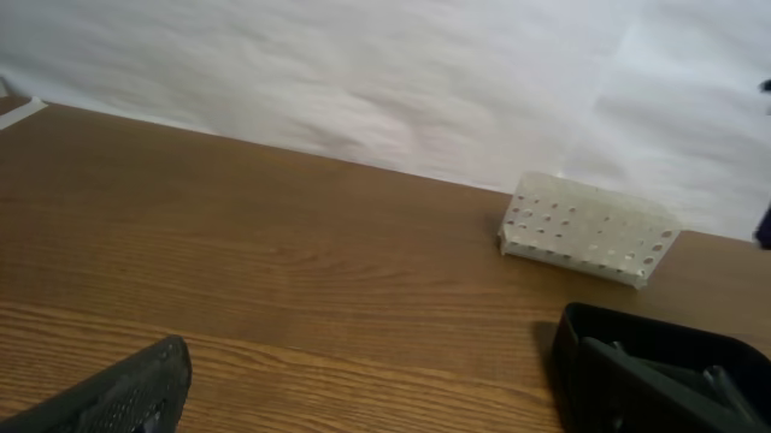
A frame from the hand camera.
Side of the white perforated plastic rack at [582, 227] with respect to the end effector: left or right?
Answer:
Right!
How far away from the viewer does the white perforated plastic rack sit in centimeters?
Answer:
It's about 46.3 centimetres away.
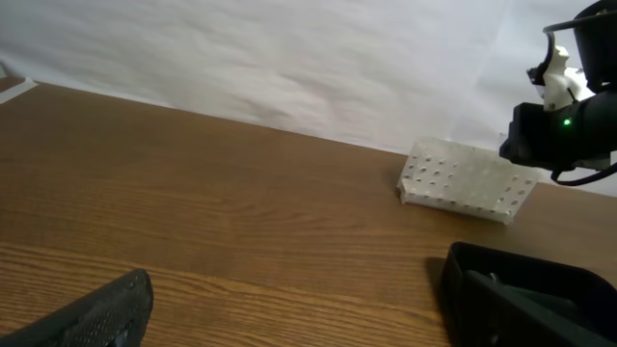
Side of the white perforated plastic rack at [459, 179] with respect to the end effector: left or right?
Answer:
Right!
How far away from the viewer does the white perforated plastic rack sit in centimeters?
Answer:
It's about 46.2 centimetres away.
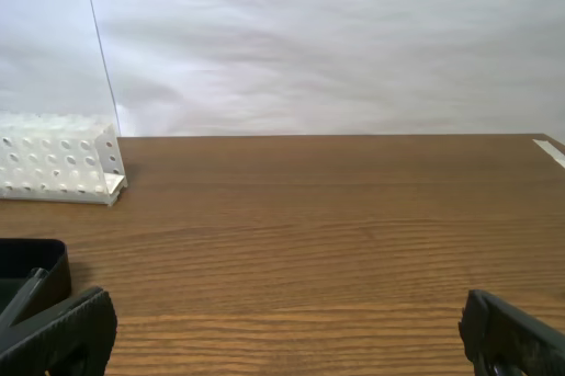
Side of the white rack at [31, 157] with respect to the end effector: left or right?
Answer:
Left!
How far away from the viewer does the white rack sit in centimeters?
Answer:
It's about 41.1 centimetres away.
